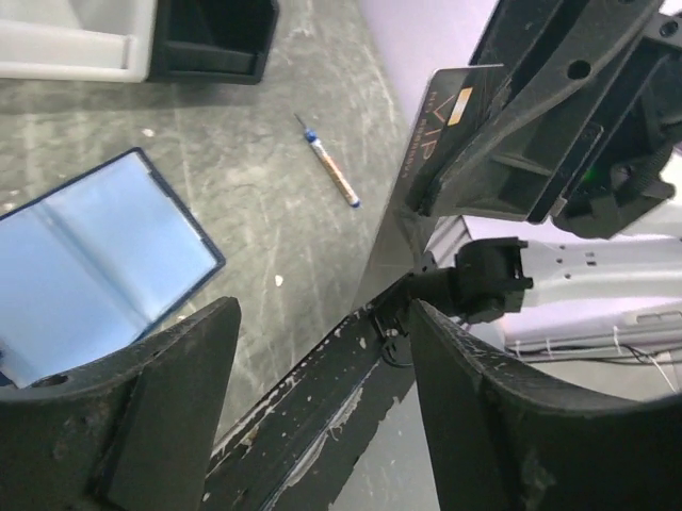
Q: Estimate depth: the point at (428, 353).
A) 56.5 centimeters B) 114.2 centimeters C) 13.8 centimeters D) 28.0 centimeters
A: C
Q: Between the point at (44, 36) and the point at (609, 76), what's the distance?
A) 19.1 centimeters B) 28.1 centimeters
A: B
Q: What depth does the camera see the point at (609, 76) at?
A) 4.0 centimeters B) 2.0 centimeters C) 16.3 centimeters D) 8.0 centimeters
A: C
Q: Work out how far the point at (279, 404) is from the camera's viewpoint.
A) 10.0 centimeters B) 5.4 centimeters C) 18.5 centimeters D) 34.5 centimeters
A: D
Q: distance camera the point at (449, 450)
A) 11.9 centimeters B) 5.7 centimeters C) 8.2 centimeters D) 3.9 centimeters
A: A
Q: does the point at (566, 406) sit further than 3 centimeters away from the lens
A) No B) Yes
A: B
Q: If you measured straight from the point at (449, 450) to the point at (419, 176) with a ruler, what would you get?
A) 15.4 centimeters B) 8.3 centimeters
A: B
